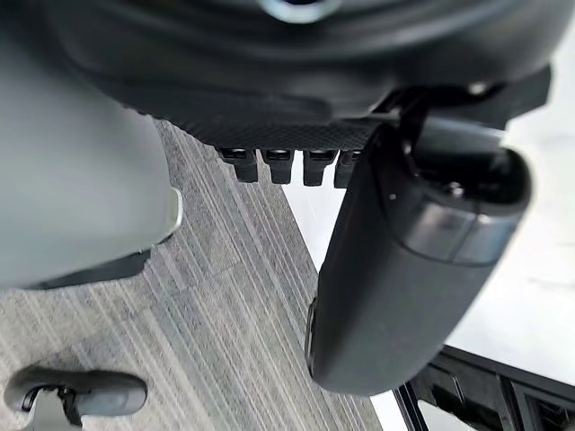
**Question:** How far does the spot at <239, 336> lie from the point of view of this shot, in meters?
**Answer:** 0.544 meters, roughly.

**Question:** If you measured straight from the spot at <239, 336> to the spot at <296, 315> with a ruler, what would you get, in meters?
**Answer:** Estimated: 0.128 meters.

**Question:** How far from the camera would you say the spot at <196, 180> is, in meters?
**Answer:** I'd say 0.524 meters.

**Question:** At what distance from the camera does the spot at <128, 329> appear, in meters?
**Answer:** Depth: 0.468 meters.

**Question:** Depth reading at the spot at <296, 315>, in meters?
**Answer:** 0.598 meters, roughly.

